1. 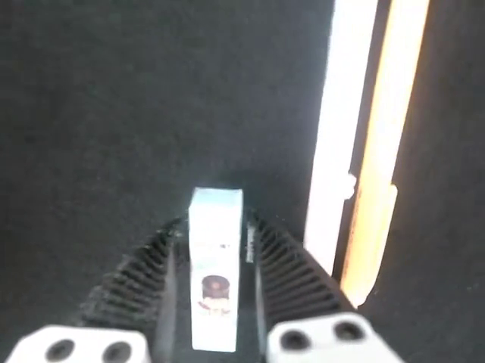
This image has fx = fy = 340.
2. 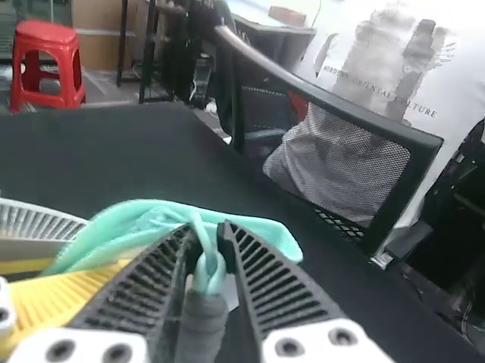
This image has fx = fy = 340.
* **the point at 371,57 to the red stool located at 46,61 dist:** 177.1 cm
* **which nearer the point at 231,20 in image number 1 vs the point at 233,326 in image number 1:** the point at 231,20 in image number 1
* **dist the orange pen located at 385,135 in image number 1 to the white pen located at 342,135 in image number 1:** 1.4 cm
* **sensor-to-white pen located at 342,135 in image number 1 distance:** 12.0 cm
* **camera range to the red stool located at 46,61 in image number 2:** 186.2 cm
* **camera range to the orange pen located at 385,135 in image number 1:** 11.8 cm
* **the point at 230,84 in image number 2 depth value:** 74.1 cm
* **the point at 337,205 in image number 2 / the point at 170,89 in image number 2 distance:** 175.3 cm
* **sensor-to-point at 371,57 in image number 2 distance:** 74.1 cm
